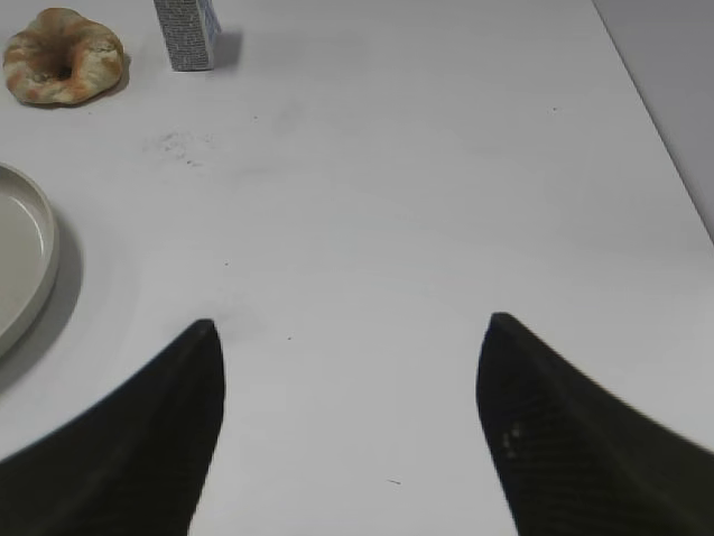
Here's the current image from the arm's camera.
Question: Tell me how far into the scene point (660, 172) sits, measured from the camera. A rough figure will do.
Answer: about 42cm

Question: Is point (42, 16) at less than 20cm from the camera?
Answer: nope

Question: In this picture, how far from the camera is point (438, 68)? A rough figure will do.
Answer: about 52cm

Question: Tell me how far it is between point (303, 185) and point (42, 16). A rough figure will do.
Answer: about 32cm

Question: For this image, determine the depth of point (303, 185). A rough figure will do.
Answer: about 44cm

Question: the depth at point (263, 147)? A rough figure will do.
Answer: about 47cm

